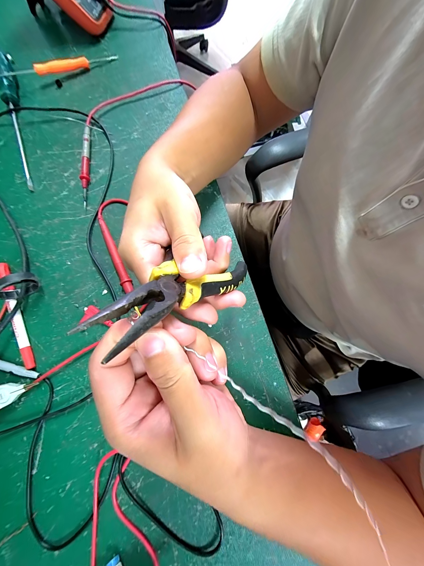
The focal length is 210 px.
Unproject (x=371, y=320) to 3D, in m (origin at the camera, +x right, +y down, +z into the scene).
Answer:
(0.178, 0.042, 0.237)

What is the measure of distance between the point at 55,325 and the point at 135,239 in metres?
0.203

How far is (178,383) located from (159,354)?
18mm

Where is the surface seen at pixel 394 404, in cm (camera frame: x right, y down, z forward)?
(29.0, 19.4, 33.2)

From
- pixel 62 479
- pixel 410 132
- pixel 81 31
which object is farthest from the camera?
pixel 81 31

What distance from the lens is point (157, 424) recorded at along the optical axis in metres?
0.117

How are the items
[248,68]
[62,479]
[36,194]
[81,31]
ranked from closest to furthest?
[62,479] < [248,68] < [36,194] < [81,31]

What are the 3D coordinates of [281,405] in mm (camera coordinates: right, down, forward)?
(80, 142, 242)

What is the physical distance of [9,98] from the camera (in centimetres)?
32.8

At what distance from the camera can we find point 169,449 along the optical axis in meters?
0.112

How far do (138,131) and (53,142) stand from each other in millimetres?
129

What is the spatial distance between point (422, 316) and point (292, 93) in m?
0.275

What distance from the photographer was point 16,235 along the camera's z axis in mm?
294

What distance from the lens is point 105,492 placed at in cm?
22.7

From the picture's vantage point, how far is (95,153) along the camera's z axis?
0.323m

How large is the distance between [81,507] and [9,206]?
38.3 cm

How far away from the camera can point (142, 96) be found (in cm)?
34.6

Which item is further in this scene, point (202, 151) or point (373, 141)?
point (202, 151)

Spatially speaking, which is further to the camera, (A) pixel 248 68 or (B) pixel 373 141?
(A) pixel 248 68

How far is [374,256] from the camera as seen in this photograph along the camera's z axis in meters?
0.211

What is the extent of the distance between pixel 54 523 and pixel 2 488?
69 millimetres

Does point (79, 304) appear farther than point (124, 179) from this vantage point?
No

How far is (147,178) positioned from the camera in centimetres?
17.5
